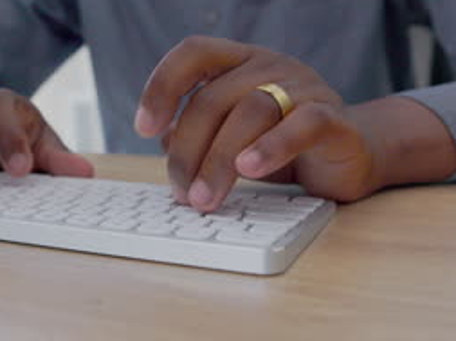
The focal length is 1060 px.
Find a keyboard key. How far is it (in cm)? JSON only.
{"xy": [246, 239], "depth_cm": 49.0}
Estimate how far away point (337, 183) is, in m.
0.589
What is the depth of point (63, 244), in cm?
51.6
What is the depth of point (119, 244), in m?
0.504
